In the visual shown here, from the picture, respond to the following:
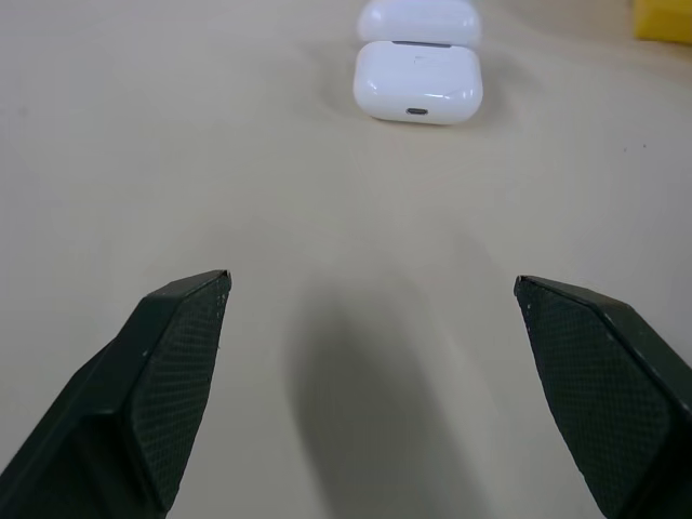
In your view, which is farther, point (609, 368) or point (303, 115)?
point (303, 115)

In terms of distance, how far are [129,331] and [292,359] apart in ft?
0.21

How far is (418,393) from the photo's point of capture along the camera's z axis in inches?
4.77

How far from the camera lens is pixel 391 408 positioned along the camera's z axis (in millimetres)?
119

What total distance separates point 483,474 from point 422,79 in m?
0.14

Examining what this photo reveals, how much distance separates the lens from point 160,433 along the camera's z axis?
64 millimetres

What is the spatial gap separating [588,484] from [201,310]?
76mm

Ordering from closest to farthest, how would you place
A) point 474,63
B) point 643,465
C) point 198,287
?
point 643,465 < point 198,287 < point 474,63

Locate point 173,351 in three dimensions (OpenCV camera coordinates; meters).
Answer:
(-0.028, 0.015, 0.069)

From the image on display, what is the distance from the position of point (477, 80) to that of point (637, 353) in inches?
5.64

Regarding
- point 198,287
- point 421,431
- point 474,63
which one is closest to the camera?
point 198,287

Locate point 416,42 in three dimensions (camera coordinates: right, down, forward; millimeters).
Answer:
(32, -98, 189)

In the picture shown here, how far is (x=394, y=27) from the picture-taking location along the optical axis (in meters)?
0.19

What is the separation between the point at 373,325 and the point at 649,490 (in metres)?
0.08

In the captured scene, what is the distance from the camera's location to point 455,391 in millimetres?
121

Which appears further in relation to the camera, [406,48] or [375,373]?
[406,48]

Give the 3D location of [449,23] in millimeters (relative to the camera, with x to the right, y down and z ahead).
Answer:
(45, -105, 186)

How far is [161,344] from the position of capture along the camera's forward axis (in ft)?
0.21

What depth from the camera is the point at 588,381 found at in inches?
2.84

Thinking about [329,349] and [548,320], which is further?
[329,349]

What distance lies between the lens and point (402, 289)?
0.14 m

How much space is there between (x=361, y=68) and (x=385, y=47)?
0.052 ft

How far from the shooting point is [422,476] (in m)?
0.11
